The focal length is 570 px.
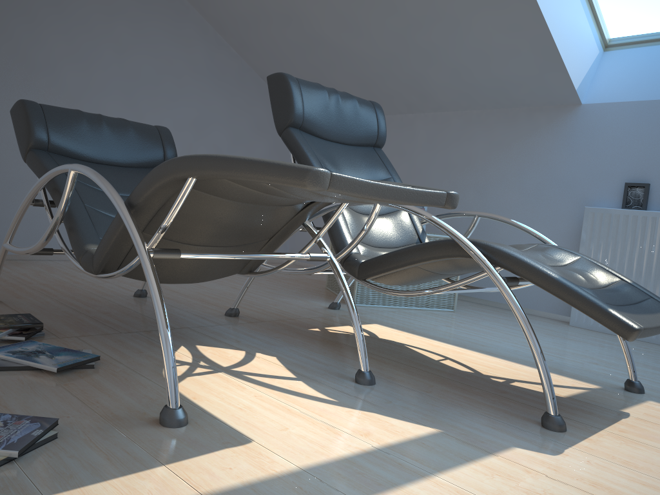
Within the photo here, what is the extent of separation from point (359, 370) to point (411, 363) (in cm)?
41

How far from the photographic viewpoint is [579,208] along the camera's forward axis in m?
3.92

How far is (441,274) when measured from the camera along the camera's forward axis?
8.11 ft

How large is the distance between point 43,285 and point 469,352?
2389 millimetres

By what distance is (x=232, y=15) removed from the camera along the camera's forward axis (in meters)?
4.81

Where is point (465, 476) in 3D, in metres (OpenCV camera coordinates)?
(0.32, 0.55, 1.37)

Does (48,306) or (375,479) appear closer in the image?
(375,479)

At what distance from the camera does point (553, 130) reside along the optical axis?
13.3ft

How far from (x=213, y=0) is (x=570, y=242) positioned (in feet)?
11.1

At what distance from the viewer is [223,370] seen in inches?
79.0

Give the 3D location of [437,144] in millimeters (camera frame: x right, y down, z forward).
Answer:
(896, -859, 4746)

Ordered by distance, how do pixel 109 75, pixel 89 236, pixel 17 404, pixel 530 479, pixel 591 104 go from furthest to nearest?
pixel 109 75, pixel 591 104, pixel 89 236, pixel 17 404, pixel 530 479

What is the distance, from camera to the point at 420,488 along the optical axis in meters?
1.28

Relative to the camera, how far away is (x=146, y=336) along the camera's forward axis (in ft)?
7.77

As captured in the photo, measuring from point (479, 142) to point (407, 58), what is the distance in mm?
863

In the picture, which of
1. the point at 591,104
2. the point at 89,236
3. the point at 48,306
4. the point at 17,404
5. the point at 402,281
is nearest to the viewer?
the point at 17,404

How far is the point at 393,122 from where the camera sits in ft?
16.7

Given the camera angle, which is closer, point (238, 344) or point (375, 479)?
point (375, 479)

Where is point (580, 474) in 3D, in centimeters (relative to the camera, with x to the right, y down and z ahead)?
(63, 57, 145)

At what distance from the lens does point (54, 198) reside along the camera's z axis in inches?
89.8

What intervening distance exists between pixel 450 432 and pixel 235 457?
25.4 inches

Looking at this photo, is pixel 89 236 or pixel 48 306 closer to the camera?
pixel 89 236

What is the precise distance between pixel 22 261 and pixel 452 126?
3447mm
